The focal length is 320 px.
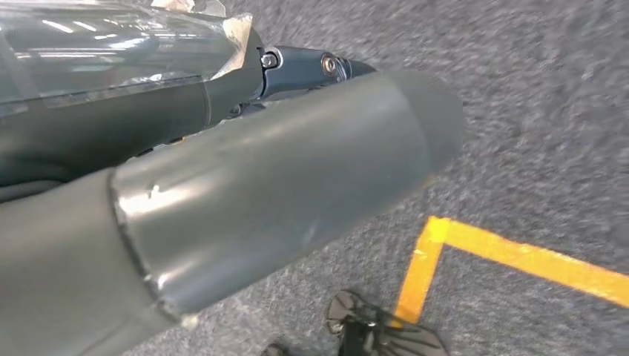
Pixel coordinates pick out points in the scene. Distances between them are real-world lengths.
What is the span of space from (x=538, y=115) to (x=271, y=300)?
50.5 centimetres

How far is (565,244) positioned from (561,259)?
0.066ft

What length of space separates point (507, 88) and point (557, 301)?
0.909ft

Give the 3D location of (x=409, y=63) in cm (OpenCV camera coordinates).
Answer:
(14.1, -17.4, 47.4)

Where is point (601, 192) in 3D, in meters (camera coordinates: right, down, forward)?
(0.340, 0.014, 0.377)

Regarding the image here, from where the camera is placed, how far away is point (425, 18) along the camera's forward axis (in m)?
0.463

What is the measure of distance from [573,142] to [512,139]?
0.212ft

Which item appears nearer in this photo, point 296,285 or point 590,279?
point 590,279

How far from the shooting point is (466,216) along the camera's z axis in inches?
17.40

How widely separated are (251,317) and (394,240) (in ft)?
1.047

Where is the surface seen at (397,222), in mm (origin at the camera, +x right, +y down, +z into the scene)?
(126, 62, 483)

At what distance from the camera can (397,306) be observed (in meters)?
0.483

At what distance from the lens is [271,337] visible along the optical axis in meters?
0.586

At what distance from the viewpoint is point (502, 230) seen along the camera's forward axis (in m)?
0.422

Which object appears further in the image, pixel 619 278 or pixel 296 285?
pixel 296 285

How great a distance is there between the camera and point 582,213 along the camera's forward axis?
0.385m

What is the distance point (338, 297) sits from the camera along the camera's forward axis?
52.2cm

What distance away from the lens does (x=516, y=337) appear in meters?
0.416

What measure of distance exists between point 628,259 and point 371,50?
42.2cm

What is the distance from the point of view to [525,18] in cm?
40.8

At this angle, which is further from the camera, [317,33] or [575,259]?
[317,33]
